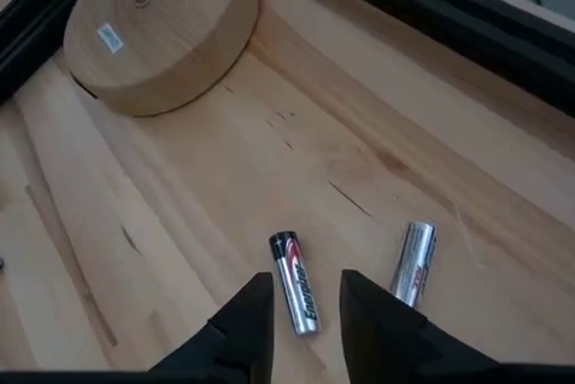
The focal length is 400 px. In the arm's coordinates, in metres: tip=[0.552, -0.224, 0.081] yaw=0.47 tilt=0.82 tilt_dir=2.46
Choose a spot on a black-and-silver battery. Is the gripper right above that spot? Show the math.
Black-and-silver battery: at (294, 284)
Where the gripper would land: (353, 319)
Offset right in the picture ≈ -0.024 m
Offset up in the picture ≈ 0.015 m
Picture right, in the arm's axes = (cos(yaw), sin(yaw)) = (cos(0.47), sin(0.47)) = (0.892, 0.453)
Picture up, in the arm's axes = (-sin(yaw), cos(yaw)) = (-0.453, 0.892)
Move = offset right * picture right + offset up * picture up = -0.024 * (0.892, 0.453) + 0.015 * (-0.453, 0.892) = (-0.028, 0.003) m
New position = tip + move = (0.552, -0.224) + (-0.028, 0.003) = (0.524, -0.221) m
Length of the move = sqrt((-0.028)^2 + 0.003^2) = 0.028 m
Lined up (within 0.02 m)? 0.028 >= 0.02, so no
